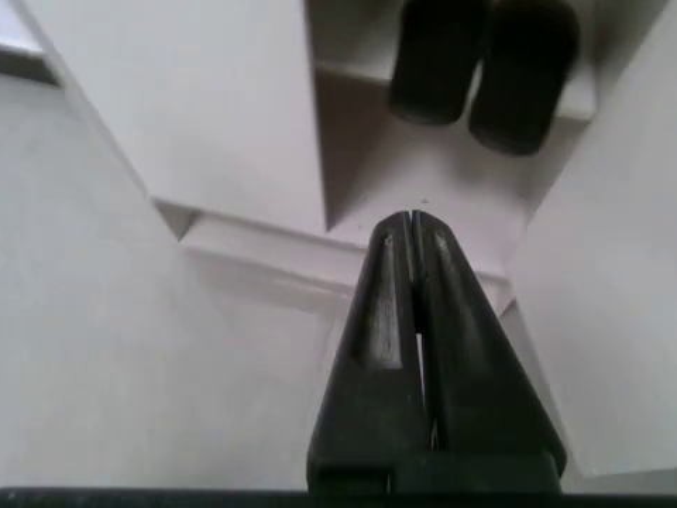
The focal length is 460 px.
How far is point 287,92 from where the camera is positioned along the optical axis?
0.471 meters

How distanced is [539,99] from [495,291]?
32.6cm

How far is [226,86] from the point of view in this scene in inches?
19.30

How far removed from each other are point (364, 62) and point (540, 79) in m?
0.171

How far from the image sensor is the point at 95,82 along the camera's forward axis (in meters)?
0.545

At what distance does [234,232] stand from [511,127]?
0.518m

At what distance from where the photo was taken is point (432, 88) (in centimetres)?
41.9

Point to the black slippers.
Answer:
(485,57)

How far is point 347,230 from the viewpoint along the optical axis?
637mm

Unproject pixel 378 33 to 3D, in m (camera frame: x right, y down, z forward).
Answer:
(0.043, -0.231, 0.478)

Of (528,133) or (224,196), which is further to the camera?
(224,196)

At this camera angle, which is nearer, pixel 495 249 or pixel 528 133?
pixel 528 133

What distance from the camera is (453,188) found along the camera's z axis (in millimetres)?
665

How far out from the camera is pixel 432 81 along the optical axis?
417 millimetres

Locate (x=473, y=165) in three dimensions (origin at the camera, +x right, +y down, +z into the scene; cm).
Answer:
(20.1, -13.2, 67.1)

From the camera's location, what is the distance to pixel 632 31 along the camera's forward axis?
14.49 inches

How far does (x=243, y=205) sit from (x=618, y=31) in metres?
0.511
